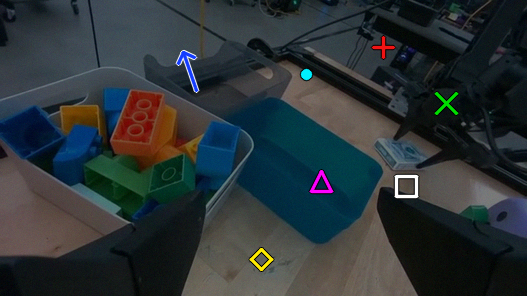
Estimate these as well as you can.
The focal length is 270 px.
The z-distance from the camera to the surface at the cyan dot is 66 cm.
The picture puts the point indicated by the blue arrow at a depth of 242 cm.
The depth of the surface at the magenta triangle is 38 cm.
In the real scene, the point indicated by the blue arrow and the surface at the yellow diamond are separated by 249 cm, point to point.
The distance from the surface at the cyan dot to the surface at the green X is 34 cm.
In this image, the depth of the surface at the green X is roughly 38 cm.
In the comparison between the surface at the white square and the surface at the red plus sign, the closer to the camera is the surface at the white square.
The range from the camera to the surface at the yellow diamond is 27 cm.
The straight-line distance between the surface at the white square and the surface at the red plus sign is 400 cm.
